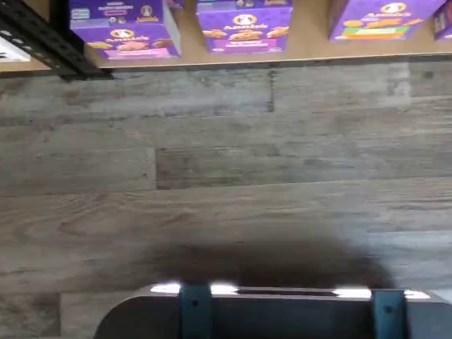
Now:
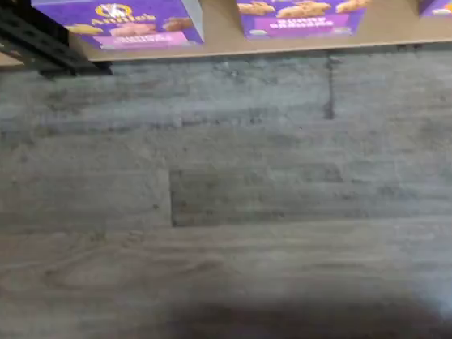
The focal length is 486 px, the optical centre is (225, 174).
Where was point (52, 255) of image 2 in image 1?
[66, 211]
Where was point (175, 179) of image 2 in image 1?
[159, 155]
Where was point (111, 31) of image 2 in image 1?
[118, 46]
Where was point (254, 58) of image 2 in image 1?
[217, 69]
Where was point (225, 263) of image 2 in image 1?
[195, 215]
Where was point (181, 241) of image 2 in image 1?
[163, 200]
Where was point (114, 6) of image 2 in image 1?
[123, 31]
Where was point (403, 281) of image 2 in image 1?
[321, 226]
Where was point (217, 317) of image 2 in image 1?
[189, 255]
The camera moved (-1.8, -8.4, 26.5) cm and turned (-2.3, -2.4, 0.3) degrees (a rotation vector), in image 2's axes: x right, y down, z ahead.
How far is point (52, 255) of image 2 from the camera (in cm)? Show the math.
Same point in image 1: (66, 211)
Lens distortion: small
Corrected for the turn = (66, 211) rotated by (2.3, 2.4, -0.3) degrees = (89, 192)
Parallax in y = 192 - 255 = -63 px
Pixels from centre = 192 - 174 = 18 px
Depth = (focal length · move down - pixels from centre · move ahead) / parallax = (486 · (-8.4) - 18 · 26.5) / (-63) = (-4082.4 - 477) / (-63) = -4559.4 / (-63) = 72.4 cm
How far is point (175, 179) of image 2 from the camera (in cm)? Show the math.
Same point in image 1: (159, 155)
Lens distortion: small
Corrected for the turn = (159, 155) rotated by (2.3, 2.4, -0.3) degrees = (179, 136)
Parallax in y = 136 - 179 = -43 px
Pixels from centre = 136 - 174 = -38 px
Depth = (focal length · move down - pixels from centre · move ahead) / parallax = (486 · (-8.4) - (-38) · 26.5) / (-43) = (-4082.4 - (-1007)) / (-43) = -3075.4 / (-43) = 71.5 cm
